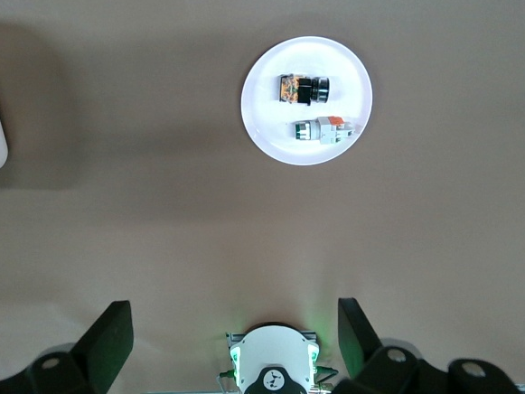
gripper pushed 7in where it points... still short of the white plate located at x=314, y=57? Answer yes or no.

Yes.

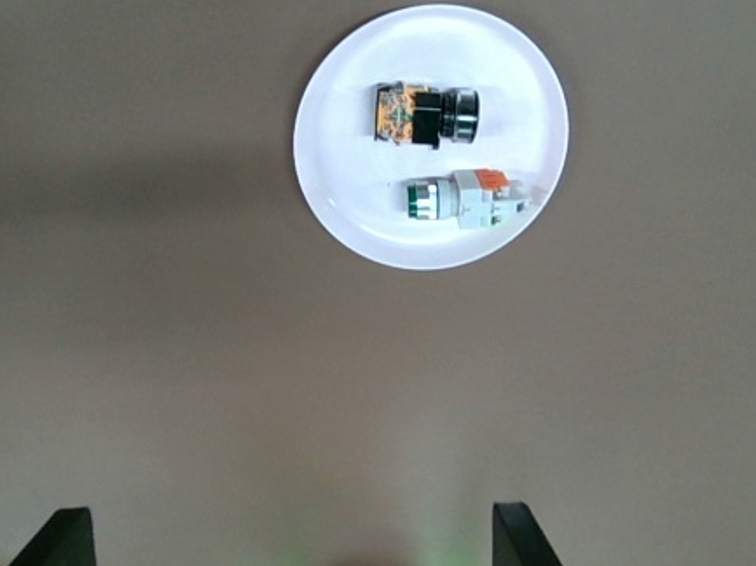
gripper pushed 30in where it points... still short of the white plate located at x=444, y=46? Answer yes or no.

No.

